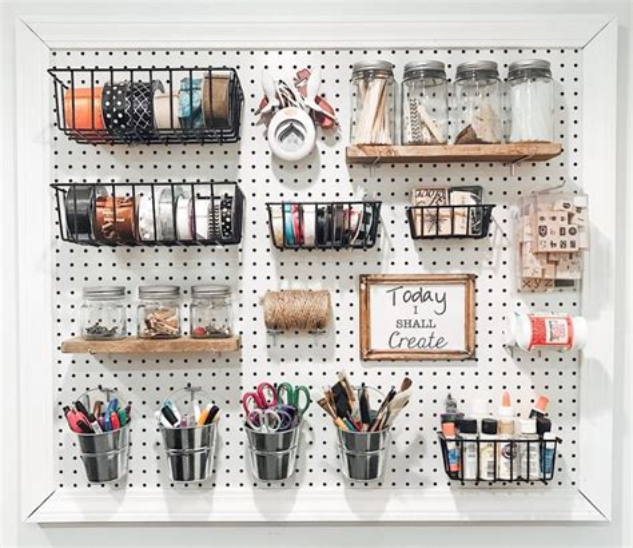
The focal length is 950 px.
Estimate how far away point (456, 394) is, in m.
1.72
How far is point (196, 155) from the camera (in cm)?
171.1
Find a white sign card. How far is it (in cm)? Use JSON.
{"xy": [417, 317], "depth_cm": 171.6}
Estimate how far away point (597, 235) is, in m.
1.70
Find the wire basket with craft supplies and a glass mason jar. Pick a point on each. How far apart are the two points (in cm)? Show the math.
Wire basket with craft supplies: at (148, 104), depth ≈ 159.6 cm
Glass mason jar: at (373, 103), depth ≈ 162.7 cm
Gap across the image ≈ 37.9 cm
Depth gap = 162.7 - 159.6 = 3.1 cm
Straight-line distance = √(gap across the image² + depth gap²) = √(37.9² + 3.1²) = 38.0 cm
